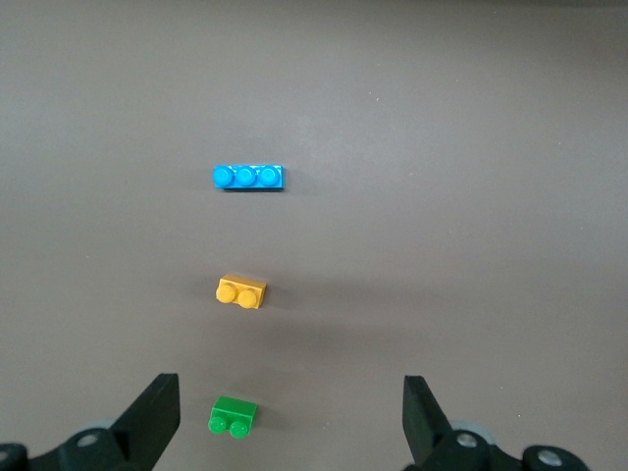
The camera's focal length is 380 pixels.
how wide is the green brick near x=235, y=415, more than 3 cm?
yes

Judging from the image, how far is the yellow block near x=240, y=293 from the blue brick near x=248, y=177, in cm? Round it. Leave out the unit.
16

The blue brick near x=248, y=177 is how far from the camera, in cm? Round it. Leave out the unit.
52

